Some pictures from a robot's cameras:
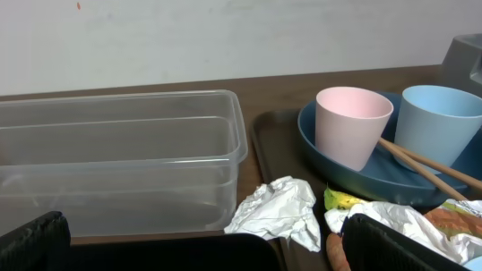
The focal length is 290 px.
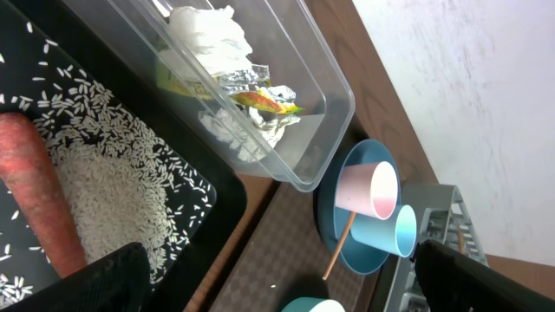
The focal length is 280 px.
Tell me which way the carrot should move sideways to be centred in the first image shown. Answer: left
